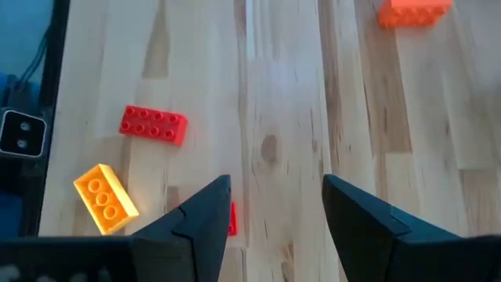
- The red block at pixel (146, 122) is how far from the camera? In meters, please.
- about 0.265 meters
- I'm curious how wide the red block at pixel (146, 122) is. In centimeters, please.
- about 3.0 centimeters
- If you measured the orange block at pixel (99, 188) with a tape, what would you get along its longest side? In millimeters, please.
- about 67 millimeters
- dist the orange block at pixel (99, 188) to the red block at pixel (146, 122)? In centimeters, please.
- about 8.0 centimeters
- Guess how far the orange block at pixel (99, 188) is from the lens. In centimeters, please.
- about 25.3 centimeters
